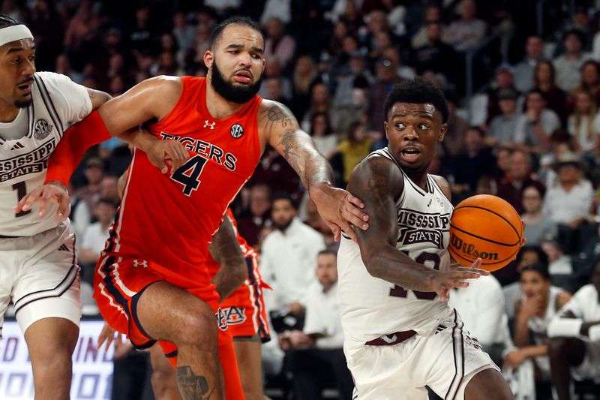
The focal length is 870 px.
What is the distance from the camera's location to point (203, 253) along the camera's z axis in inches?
186

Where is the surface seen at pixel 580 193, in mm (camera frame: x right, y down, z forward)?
(2919, -62, 9086)

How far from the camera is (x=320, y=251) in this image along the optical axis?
794 centimetres

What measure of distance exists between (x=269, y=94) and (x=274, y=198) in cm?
333

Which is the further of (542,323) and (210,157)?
(542,323)

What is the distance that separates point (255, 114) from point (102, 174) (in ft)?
23.0

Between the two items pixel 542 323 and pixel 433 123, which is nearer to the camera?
pixel 433 123

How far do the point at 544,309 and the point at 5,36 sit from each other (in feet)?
16.7

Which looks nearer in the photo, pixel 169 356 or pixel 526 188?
pixel 169 356

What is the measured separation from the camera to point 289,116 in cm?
459

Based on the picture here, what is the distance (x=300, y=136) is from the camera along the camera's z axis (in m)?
4.41

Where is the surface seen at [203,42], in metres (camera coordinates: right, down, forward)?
(-1.52, -2.48, 13.75)

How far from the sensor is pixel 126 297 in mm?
4379

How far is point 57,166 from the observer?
173 inches

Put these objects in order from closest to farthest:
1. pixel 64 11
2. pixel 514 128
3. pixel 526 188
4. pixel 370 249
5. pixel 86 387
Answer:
pixel 370 249, pixel 86 387, pixel 526 188, pixel 514 128, pixel 64 11

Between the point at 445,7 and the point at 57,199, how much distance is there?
9.70 metres

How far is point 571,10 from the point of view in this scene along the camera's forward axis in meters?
12.5

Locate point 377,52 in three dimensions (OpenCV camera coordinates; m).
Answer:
(1.08, -2.04, 12.15)

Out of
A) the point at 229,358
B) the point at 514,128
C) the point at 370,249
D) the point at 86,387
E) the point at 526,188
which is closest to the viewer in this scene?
the point at 370,249

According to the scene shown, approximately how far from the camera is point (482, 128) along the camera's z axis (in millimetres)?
10766

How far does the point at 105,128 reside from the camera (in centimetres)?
461

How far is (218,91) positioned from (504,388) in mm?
2043

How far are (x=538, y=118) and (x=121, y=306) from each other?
23.1 ft
